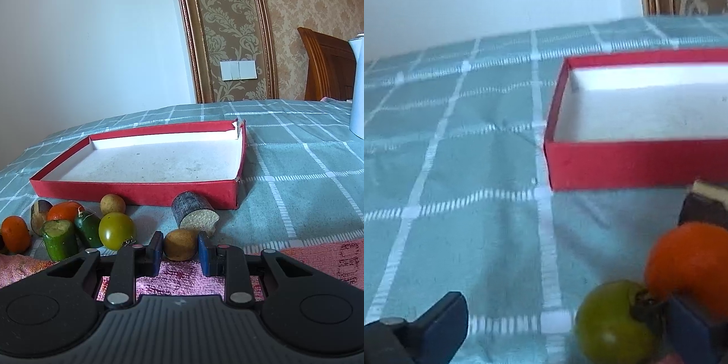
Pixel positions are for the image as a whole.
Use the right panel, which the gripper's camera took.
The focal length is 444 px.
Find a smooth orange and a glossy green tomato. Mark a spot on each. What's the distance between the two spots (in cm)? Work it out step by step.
Smooth orange: pixel (699, 269), depth ≈ 15.3 cm
Glossy green tomato: pixel (617, 332), depth ≈ 14.5 cm
Gap across the image ≈ 3.6 cm
Depth gap = 15.3 - 14.5 = 0.8 cm
Distance = √(gap across the image² + depth gap²) = √(3.6² + 0.8²) = 3.7 cm
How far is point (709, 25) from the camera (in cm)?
61.5
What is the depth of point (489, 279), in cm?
21.2
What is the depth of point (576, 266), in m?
0.214
